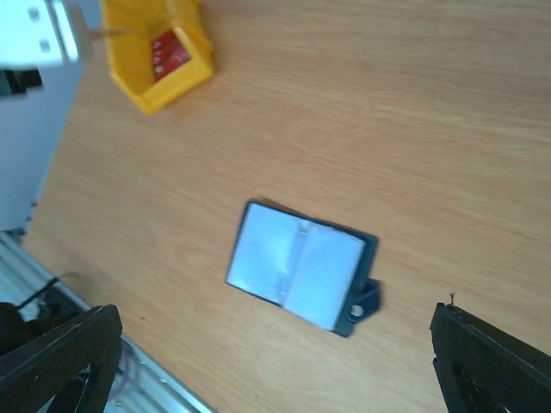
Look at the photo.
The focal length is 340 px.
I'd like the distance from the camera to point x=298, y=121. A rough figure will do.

Its depth is about 39 cm.

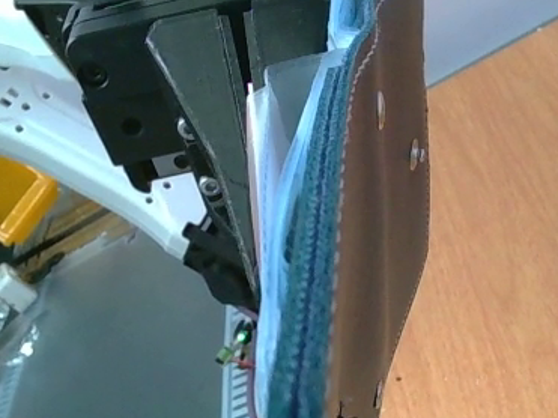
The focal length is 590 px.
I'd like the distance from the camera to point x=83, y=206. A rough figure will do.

Its depth is about 100 cm.

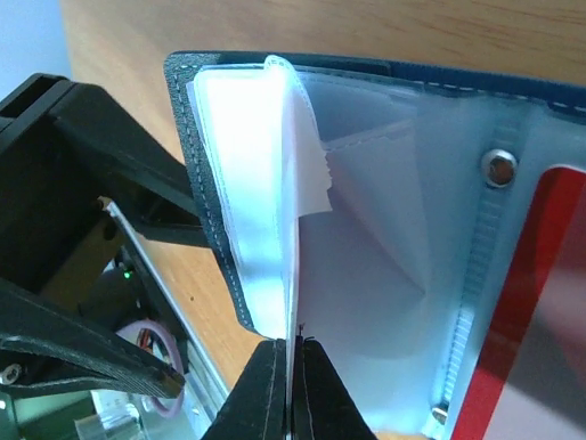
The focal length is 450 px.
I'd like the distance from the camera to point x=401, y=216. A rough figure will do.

Its depth is about 10 cm.

